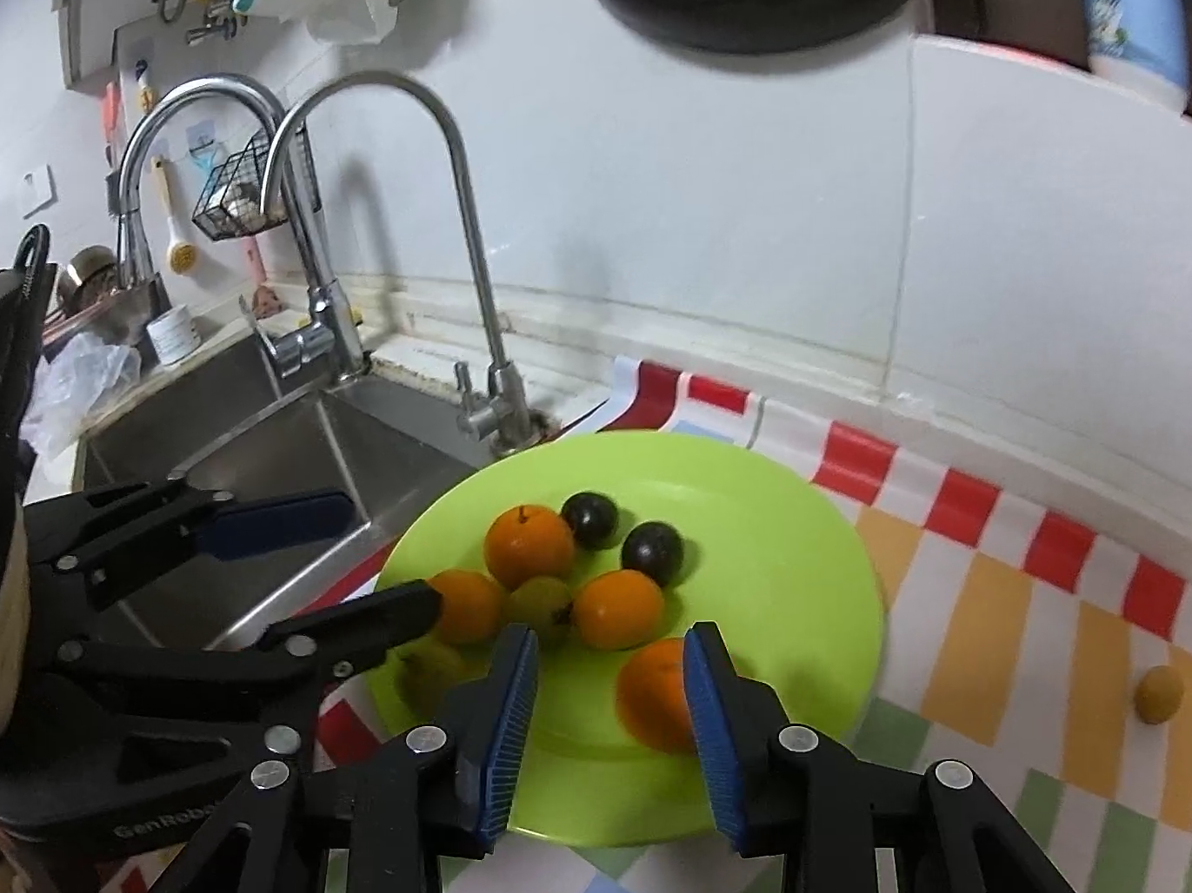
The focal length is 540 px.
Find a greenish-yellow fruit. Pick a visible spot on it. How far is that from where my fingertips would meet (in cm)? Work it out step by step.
Where the fingertips would meet: at (615, 641), depth ≈ 12.9 cm
Greenish-yellow fruit: at (542, 600), depth ≈ 20.4 cm
Forward = object depth − fingertip depth = 20.4 − 12.9 = 7.5 cm
Right of the fingertips ≈ -2.8 cm
Down from the fingertips ≈ 0.5 cm
Straight-line distance = √(forward² + right² + down²) = √(7.5² + (-2.8)² + 0.5²) = 8.0 cm
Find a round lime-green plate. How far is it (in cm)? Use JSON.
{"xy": [778, 569], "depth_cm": 22.8}
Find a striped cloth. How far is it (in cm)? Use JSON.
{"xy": [1025, 627], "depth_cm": 19.2}
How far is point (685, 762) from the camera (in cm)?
16.4
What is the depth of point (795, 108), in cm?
21.0
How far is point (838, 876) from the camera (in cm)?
4.8
